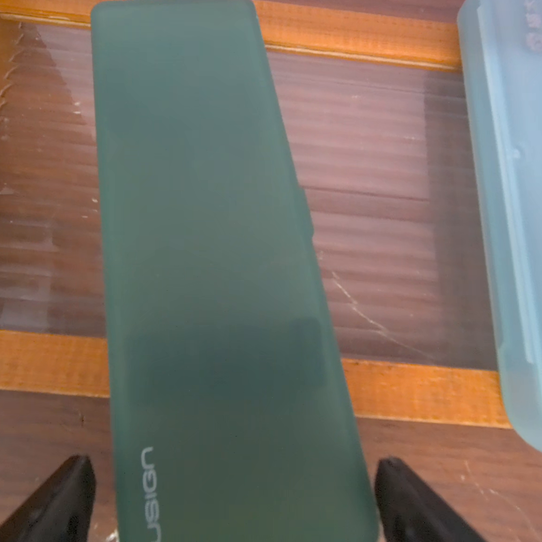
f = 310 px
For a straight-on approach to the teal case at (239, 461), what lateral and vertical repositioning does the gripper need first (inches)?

left by 0.1 in, then up by 0.4 in

